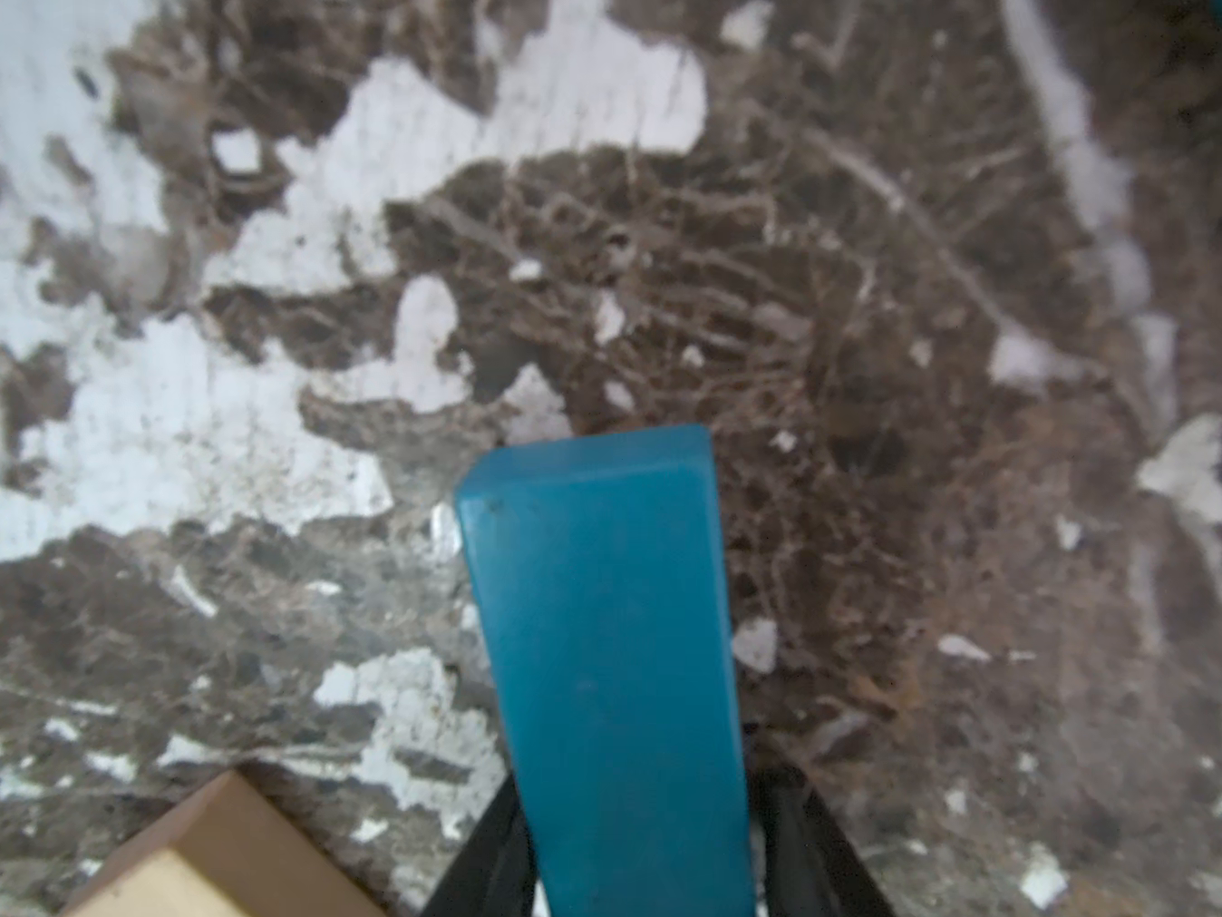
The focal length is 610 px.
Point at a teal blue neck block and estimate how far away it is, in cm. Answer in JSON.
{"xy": [593, 532], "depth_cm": 6.9}
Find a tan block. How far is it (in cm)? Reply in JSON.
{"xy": [218, 911], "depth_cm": 8.7}
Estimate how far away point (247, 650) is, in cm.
9.1
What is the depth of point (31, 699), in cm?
9.5
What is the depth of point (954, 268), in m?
0.073
